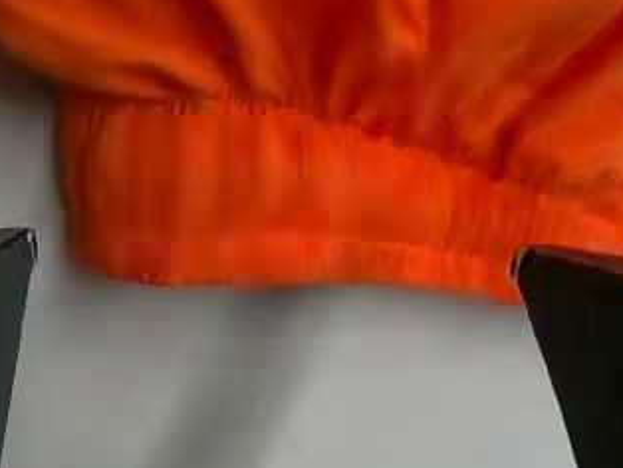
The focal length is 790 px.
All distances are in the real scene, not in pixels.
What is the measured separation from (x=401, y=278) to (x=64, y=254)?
0.062 m

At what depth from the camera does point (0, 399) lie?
0.276 ft

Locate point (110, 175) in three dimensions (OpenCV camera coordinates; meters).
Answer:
(-0.027, -0.008, 0.104)

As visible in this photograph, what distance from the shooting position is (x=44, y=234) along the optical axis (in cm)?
10.7

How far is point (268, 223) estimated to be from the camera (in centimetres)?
11.6

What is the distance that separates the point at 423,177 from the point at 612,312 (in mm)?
59

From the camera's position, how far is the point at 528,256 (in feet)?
0.353

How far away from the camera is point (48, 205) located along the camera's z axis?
0.107 meters

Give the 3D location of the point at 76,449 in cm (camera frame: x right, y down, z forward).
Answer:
(-3.4, 3.1, 11.1)

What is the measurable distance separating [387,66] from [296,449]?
0.231 feet

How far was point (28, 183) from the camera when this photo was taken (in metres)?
0.104

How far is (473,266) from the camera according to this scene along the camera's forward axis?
158mm

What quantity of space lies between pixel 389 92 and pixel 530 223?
0.056 m

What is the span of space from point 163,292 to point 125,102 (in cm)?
3.3

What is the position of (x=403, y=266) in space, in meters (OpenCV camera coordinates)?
(0.016, 0.006, 0.143)

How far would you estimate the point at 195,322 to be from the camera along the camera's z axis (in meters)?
0.126

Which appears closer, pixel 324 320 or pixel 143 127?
pixel 143 127

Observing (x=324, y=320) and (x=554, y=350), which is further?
(x=324, y=320)

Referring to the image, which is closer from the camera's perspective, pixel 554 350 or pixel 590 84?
pixel 554 350

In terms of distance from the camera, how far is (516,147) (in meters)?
0.153
